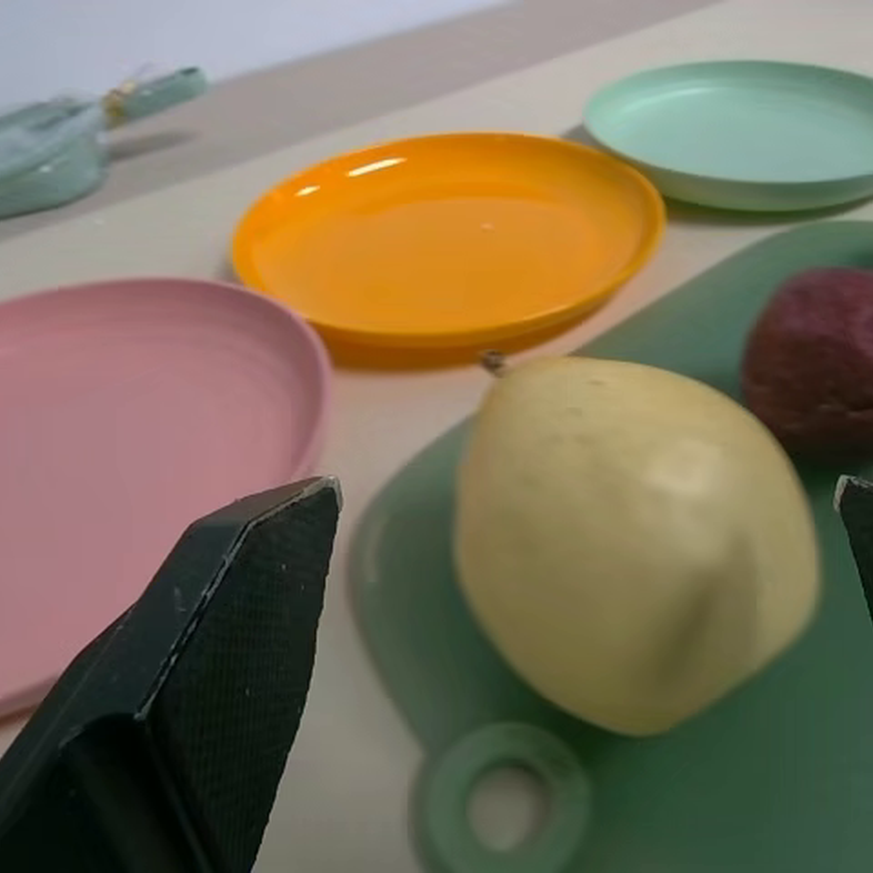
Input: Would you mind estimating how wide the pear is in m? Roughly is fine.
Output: 0.07 m
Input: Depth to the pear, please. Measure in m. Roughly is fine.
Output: 0.13 m
